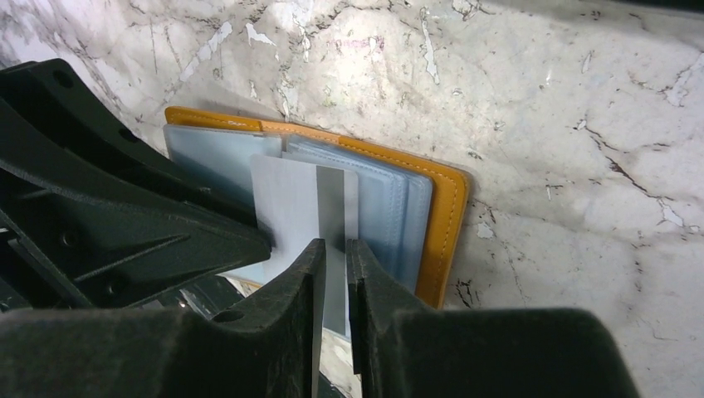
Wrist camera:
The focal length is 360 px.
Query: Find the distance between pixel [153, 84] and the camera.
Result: 23.7 centimetres
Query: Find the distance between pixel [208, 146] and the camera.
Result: 17.0 centimetres
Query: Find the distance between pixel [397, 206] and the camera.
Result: 13.5 centimetres
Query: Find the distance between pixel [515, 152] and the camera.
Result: 11.1 centimetres
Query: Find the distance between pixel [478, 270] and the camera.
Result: 13.4 centimetres
